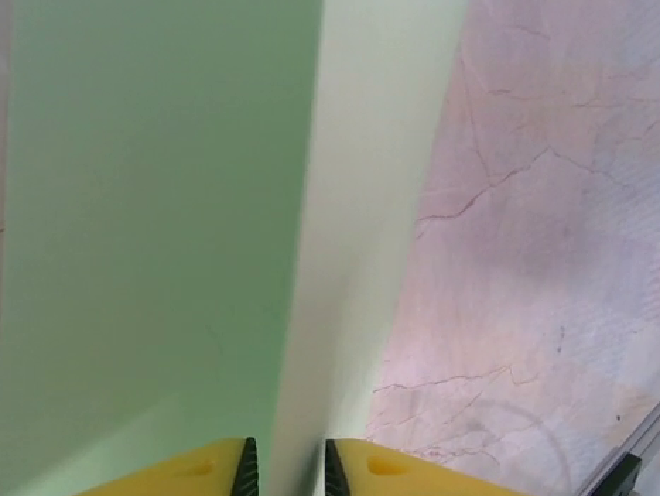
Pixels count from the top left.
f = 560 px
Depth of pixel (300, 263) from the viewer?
That's 0.116 meters.
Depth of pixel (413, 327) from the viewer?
That's 0.161 meters.
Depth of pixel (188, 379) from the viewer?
That's 0.105 meters.
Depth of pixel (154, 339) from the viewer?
That's 0.097 meters.
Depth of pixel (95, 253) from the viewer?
That's 0.084 meters.
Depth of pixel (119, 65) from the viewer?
That's 0.078 meters.
